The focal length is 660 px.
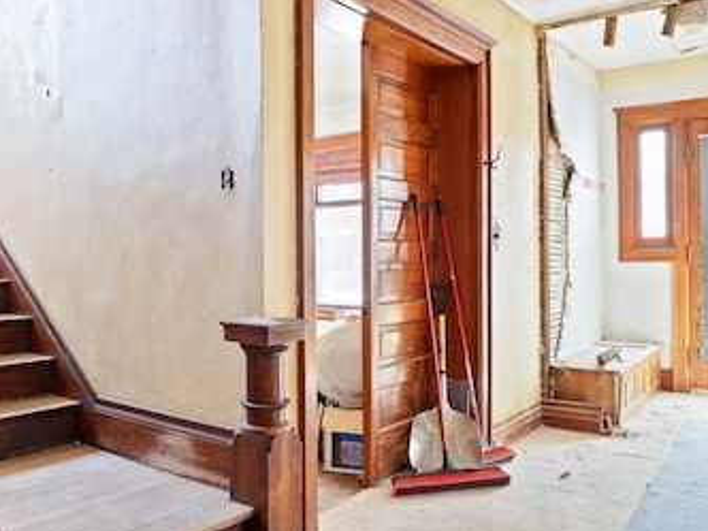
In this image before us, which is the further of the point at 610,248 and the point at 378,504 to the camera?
the point at 610,248

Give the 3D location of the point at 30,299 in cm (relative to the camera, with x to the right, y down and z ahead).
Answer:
(-159, 17, 304)

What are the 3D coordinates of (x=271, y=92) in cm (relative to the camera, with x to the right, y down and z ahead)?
(-29, -60, 225)

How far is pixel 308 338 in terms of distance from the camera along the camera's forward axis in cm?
237

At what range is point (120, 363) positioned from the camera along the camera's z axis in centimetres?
265

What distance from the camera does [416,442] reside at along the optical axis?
11.4 feet

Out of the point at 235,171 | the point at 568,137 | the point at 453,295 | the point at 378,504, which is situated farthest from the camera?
the point at 568,137

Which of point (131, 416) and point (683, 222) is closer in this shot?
point (131, 416)

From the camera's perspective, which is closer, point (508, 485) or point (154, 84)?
point (154, 84)

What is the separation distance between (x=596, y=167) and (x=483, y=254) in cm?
259

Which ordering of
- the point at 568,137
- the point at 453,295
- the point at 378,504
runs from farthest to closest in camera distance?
1. the point at 568,137
2. the point at 453,295
3. the point at 378,504

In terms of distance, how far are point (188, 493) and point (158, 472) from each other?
10.4 inches

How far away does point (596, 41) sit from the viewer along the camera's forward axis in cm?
513

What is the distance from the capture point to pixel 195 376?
7.88 feet

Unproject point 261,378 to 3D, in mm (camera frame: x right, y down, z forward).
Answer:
(-301, 356, 2057)

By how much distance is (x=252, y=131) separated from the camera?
7.27ft

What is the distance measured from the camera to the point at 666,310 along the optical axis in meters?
5.80

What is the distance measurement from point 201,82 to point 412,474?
2.22m

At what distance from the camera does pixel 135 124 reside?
2561 mm

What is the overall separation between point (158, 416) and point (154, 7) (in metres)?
1.61

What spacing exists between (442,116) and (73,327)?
7.67 ft

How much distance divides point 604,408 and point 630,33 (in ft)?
8.76

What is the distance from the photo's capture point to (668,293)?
5784 millimetres
